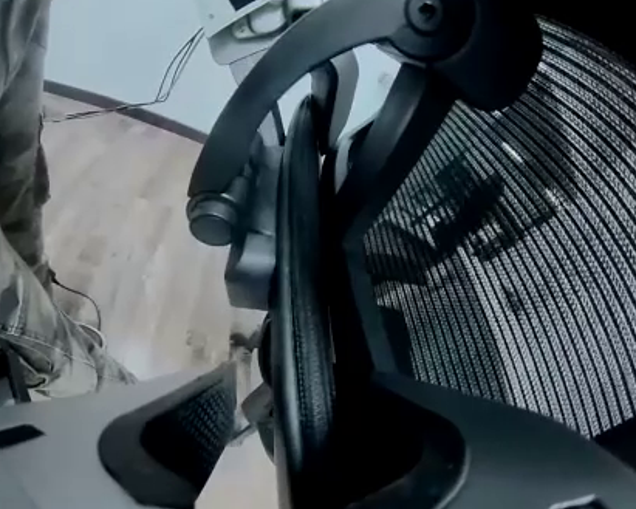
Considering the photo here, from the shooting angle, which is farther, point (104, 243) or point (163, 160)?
point (163, 160)

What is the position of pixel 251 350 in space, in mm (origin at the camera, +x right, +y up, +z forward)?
(-296, -448, 1007)

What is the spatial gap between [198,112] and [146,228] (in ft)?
3.178

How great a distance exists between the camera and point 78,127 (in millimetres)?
924

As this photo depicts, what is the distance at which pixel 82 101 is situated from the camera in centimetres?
100.0

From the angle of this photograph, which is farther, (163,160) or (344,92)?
(163,160)

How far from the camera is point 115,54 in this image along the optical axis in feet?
2.880

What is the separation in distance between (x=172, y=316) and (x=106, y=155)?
3.561ft

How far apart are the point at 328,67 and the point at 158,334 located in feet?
3.350

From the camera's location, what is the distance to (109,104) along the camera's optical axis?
109.4 cm

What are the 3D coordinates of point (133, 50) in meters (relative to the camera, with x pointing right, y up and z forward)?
(-1.132, 1.344, 0.905)

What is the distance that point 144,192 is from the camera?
103.9cm

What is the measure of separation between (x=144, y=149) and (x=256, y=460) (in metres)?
1.819

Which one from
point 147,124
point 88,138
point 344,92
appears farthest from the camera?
point 147,124

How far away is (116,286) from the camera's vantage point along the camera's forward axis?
75.3 cm

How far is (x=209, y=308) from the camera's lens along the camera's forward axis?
3.211 ft

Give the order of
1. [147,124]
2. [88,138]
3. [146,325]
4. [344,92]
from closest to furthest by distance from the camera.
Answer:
1. [344,92]
2. [146,325]
3. [88,138]
4. [147,124]

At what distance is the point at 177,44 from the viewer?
3.184 feet

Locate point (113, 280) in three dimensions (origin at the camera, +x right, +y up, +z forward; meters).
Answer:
(-0.850, -0.121, 0.755)

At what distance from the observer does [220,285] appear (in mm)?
1073

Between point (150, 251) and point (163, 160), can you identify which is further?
point (163, 160)

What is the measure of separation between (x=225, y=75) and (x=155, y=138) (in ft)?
2.150

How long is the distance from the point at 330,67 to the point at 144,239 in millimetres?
1139
